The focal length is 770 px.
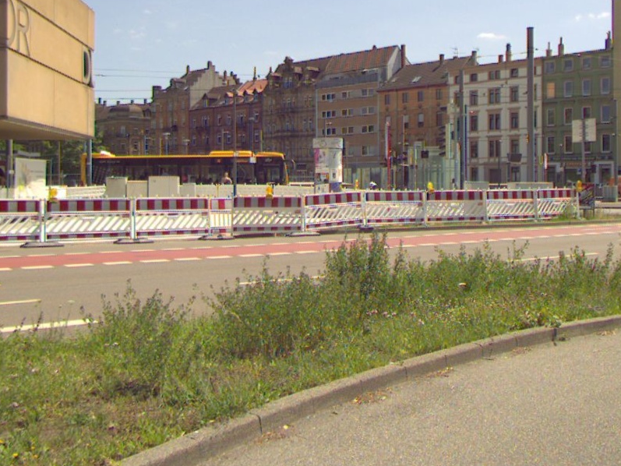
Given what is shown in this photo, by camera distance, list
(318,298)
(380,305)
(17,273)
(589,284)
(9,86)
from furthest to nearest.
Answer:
(9,86) > (17,273) > (589,284) > (380,305) > (318,298)

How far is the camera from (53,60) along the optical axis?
24325mm

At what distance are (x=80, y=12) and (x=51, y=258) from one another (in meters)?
17.0

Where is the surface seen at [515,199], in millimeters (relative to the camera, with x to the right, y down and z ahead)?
(7057, -1150, 26869)

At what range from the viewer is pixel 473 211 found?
24.2 metres

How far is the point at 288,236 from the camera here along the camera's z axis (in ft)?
61.0

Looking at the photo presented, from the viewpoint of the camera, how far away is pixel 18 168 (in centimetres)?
2358

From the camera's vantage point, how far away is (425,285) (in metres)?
8.22

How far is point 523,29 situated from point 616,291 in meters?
23.2

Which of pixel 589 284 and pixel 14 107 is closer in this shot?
pixel 589 284

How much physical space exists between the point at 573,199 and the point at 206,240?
15220 millimetres

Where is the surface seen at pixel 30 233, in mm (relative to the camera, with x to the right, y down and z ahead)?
(-6356, 2, 17204)

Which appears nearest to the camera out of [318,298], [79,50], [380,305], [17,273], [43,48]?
[318,298]

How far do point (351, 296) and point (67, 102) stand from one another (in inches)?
831

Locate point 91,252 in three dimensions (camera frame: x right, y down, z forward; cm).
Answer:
(-411, 33, 1428)

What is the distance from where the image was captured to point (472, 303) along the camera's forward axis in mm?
7189

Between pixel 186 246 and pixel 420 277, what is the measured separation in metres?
7.66

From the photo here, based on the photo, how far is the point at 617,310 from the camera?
25.4 ft

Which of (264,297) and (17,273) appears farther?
(17,273)

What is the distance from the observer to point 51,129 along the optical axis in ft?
85.8

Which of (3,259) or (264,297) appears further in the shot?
(3,259)

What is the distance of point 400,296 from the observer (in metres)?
8.10

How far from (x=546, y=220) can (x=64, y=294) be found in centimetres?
1781
